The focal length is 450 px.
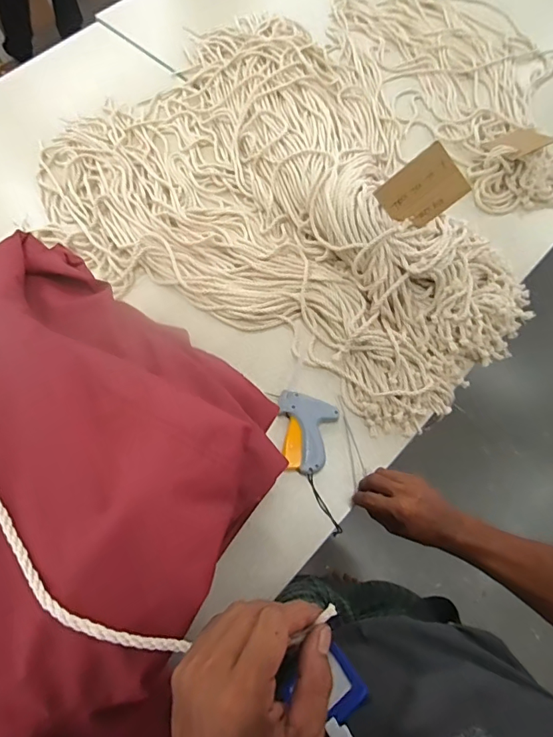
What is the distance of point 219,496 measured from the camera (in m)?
0.343

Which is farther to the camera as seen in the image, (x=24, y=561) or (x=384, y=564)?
(x=384, y=564)

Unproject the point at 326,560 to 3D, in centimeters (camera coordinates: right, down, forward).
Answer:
(14.8, 57.3, 133.5)

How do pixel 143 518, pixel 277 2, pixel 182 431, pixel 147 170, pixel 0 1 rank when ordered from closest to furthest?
pixel 143 518, pixel 182 431, pixel 147 170, pixel 277 2, pixel 0 1

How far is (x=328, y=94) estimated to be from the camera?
92.7 cm

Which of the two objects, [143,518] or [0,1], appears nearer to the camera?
[143,518]

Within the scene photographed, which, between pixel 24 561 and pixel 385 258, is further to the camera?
pixel 385 258

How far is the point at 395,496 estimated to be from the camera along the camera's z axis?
22.93 inches

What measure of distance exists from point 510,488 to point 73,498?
145.1 centimetres

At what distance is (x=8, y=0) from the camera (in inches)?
71.96

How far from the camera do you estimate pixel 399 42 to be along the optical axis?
3.373ft

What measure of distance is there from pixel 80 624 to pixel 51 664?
3.7cm

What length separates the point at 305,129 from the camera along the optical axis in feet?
2.830

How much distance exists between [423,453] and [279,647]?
4.525 ft

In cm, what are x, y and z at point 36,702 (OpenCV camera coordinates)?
(-15.9, 22.1, 29.5)

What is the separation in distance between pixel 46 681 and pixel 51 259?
336mm

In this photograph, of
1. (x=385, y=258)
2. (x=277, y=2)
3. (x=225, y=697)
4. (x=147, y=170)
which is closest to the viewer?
(x=225, y=697)

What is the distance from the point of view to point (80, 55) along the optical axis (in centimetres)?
132.2

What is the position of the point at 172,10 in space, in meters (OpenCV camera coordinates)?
(-0.274, -0.943, 1.177)

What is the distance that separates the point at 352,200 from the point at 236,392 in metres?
0.429

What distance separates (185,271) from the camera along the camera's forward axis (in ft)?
2.573

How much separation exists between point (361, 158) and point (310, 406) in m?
0.469

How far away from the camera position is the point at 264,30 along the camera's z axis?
97.7 centimetres
